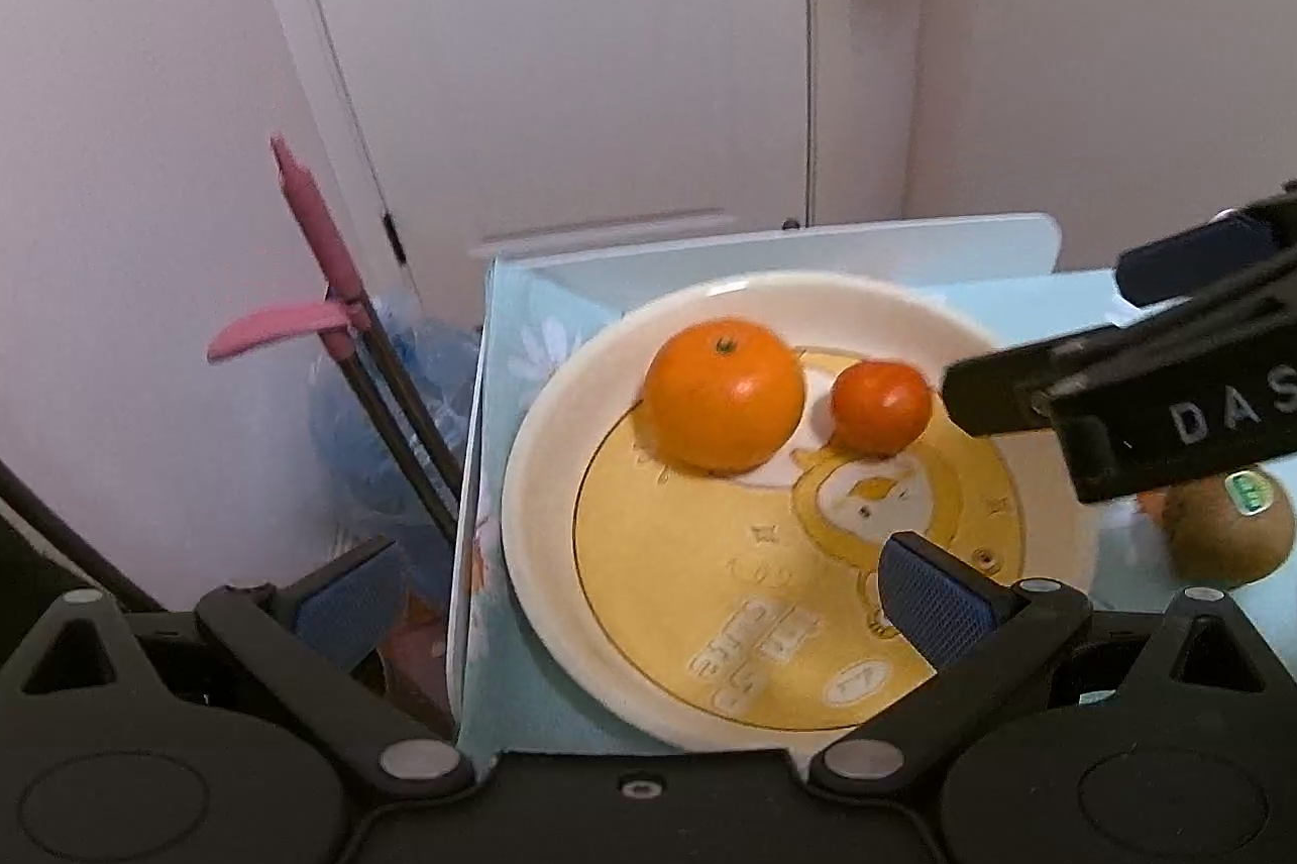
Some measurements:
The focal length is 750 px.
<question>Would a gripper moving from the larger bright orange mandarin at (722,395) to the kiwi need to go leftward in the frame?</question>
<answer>no</answer>
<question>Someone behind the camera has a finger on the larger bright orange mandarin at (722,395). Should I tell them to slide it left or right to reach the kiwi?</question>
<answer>right</answer>
